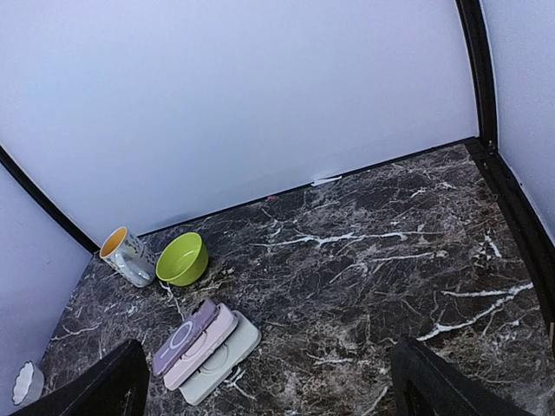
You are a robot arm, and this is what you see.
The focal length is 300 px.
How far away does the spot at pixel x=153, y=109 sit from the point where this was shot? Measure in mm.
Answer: About 548mm
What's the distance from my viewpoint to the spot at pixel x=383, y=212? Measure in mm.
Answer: About 438mm
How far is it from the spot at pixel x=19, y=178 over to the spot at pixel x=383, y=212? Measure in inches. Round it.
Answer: About 41in
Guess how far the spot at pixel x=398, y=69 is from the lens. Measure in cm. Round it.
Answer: About 42cm
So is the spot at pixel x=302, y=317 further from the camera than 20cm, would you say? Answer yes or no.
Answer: Yes
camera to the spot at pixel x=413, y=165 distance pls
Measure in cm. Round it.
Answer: About 48cm
